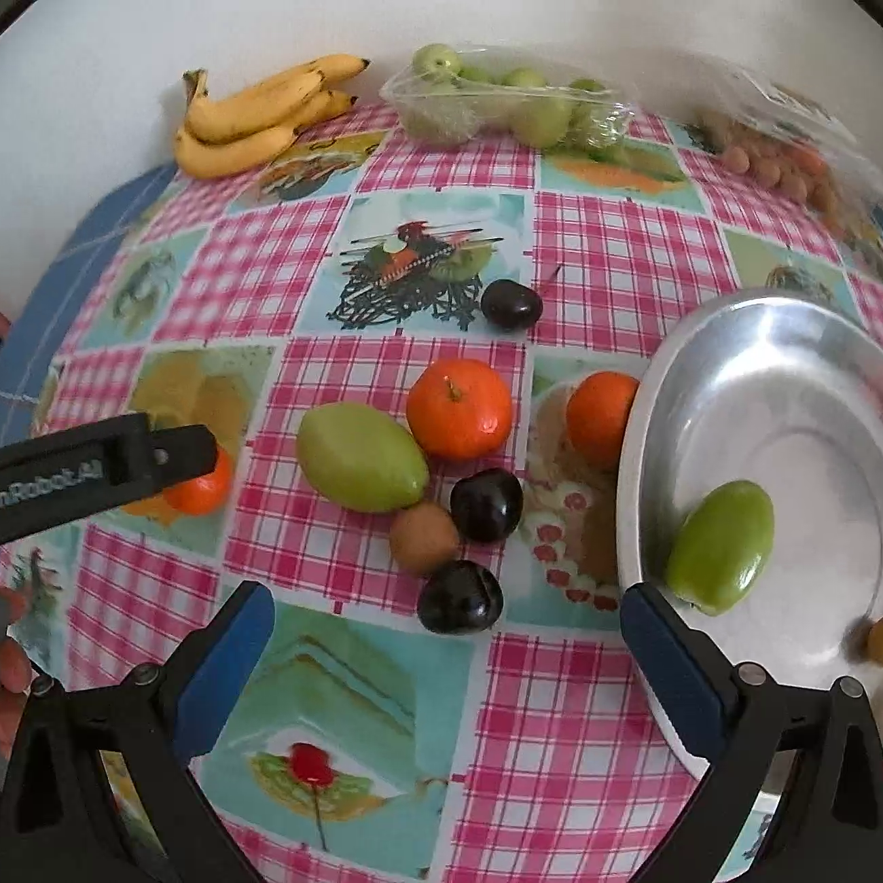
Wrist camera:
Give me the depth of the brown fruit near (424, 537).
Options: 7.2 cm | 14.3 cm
14.3 cm

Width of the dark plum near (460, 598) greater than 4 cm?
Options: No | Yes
No

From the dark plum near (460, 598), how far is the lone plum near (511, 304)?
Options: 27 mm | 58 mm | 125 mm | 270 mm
125 mm

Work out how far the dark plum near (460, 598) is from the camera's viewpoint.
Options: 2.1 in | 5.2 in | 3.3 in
5.2 in

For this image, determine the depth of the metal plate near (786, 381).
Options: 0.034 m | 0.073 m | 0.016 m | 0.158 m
0.158 m

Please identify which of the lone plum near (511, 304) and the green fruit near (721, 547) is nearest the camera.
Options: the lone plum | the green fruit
the green fruit

